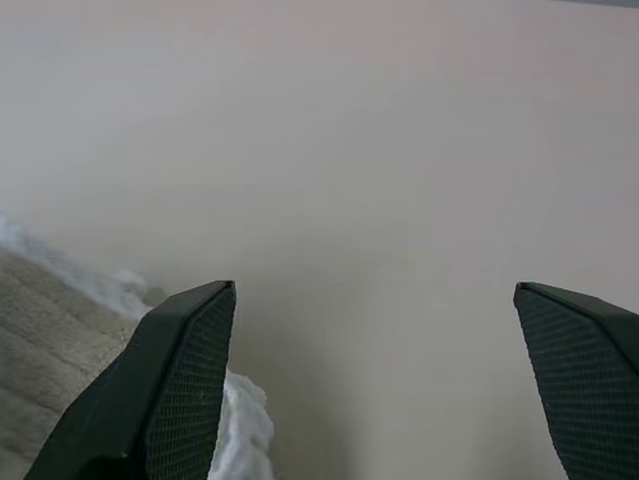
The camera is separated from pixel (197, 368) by 0.077 m.
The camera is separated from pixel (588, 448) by 0.076 m.
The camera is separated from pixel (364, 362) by 0.179 m.
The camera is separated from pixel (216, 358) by 0.089 m.
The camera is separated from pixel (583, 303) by 0.082 m.
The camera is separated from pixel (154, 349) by 0.069 m.
